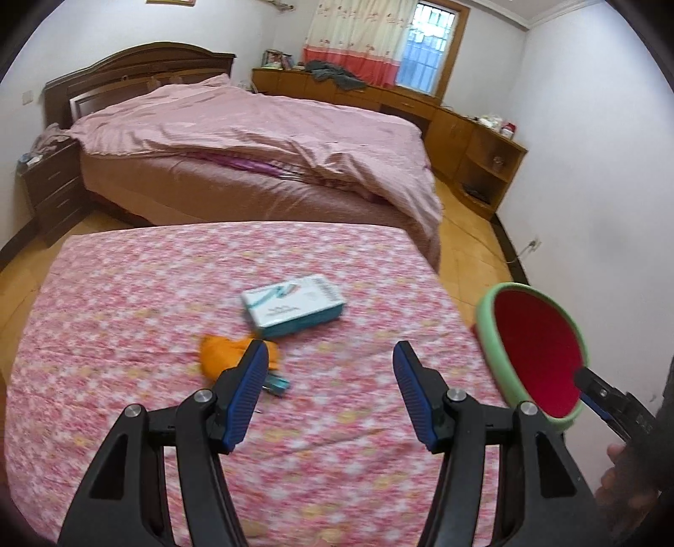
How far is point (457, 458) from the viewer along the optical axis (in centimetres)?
4.8

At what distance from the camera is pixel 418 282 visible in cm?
32.5

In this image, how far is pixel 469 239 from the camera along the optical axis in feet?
5.66

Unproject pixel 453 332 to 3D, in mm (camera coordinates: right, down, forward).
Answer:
(139, 63, 273)

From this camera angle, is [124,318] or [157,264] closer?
[124,318]

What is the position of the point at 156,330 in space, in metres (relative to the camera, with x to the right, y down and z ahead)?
(-0.168, 0.050, 0.201)

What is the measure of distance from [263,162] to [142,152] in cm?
57.4

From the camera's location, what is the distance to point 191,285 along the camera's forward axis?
0.820 ft

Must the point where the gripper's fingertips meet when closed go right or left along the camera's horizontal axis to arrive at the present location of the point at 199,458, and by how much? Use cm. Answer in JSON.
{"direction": "left", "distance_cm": 3.4}

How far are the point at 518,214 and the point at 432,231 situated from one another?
4.967ft

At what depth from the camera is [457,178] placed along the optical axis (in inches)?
92.23

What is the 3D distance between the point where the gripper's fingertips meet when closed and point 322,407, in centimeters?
9.3

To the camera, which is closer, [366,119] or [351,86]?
[366,119]

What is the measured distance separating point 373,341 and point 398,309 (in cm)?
5.7

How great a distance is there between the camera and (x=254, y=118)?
1.07 meters

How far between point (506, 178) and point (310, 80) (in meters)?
2.36

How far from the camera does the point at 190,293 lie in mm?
242

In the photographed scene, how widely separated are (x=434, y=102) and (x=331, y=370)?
10.685ft

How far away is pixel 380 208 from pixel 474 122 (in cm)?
219.4

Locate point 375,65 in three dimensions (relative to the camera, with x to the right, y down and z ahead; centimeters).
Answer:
(49.7, -251.8, 226.0)

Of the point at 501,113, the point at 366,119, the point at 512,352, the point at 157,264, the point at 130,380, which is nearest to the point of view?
the point at 130,380

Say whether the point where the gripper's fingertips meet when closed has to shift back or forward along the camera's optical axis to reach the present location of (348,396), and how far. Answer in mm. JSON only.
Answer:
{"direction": "forward", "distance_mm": 71}

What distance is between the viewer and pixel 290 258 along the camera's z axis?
0.31 meters

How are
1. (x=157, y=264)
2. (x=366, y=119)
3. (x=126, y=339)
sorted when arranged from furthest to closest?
(x=366, y=119) > (x=157, y=264) > (x=126, y=339)

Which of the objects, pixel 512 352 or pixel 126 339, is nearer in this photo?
pixel 126 339

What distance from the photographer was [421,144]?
1435 millimetres

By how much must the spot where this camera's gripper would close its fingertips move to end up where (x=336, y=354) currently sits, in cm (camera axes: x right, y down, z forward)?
(0.3, 3.5, 10.0)
